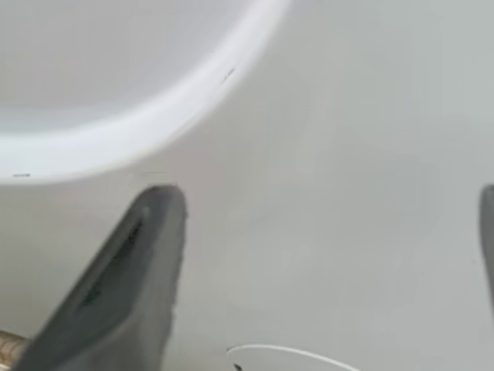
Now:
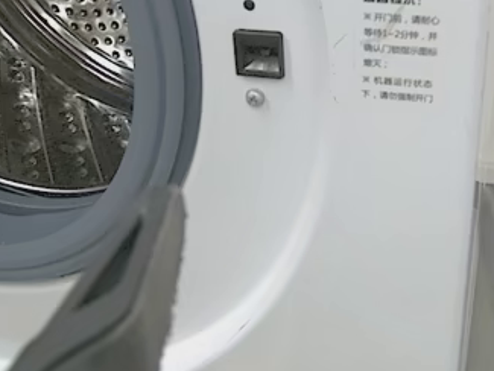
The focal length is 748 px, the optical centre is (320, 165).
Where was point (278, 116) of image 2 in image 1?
out of view
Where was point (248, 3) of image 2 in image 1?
out of view
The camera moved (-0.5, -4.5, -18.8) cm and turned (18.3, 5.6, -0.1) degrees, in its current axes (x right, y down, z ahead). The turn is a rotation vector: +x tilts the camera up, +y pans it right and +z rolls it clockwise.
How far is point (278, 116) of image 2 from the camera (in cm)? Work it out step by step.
In image 1: out of view, so can't triangulate
Estimated depth ~ 35.1 cm
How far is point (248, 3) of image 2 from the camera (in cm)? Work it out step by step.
In image 1: out of view, so can't triangulate
Estimated depth ~ 32.5 cm
